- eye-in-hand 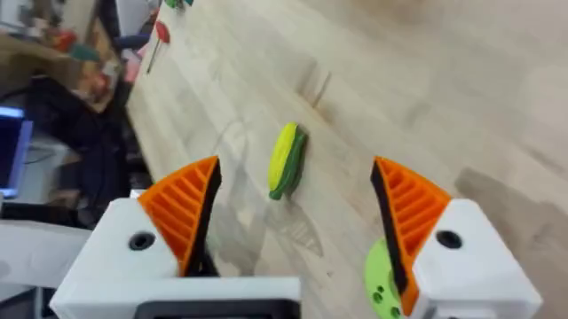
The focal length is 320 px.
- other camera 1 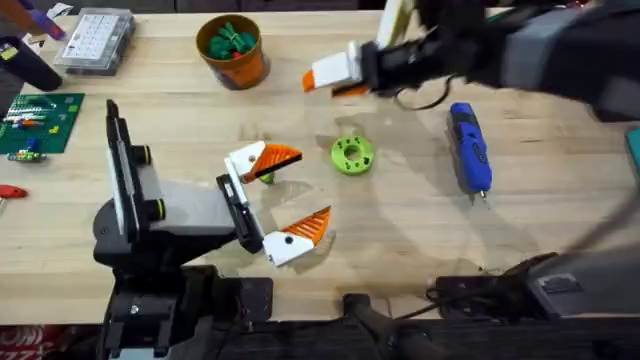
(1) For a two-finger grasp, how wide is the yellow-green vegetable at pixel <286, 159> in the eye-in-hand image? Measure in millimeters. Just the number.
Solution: 39
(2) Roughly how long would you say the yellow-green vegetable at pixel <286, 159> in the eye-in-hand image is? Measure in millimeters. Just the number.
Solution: 93
